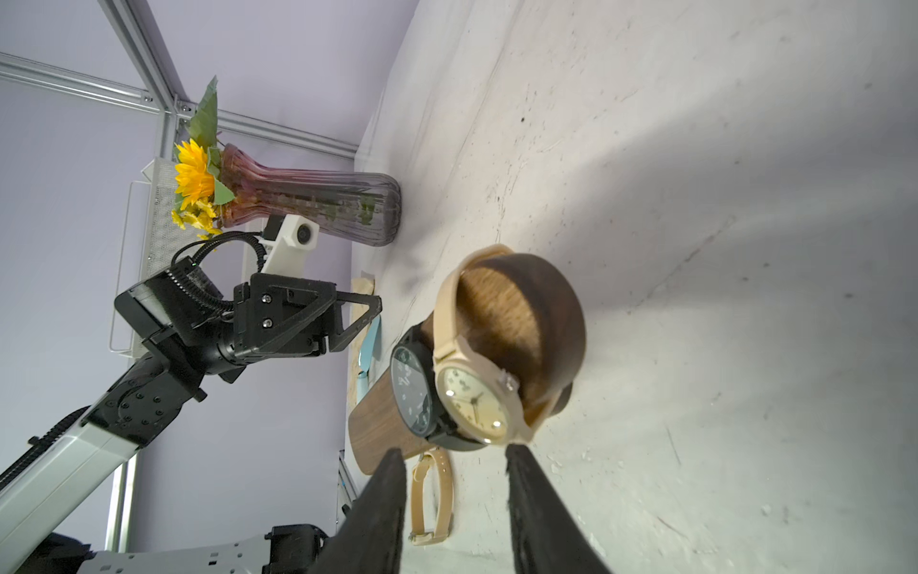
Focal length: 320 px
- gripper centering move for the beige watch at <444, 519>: Left 0.9 cm; down 21.0 cm.
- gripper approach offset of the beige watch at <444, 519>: 10.1 cm.
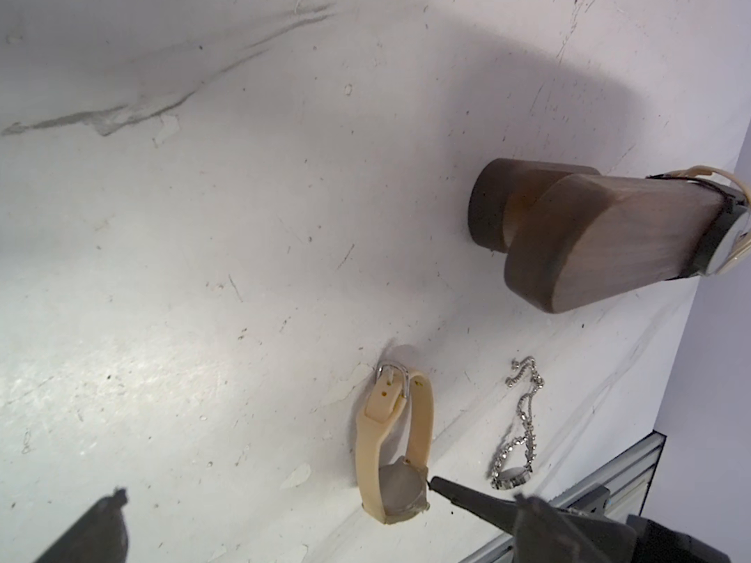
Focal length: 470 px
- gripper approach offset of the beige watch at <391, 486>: 11.4 cm.
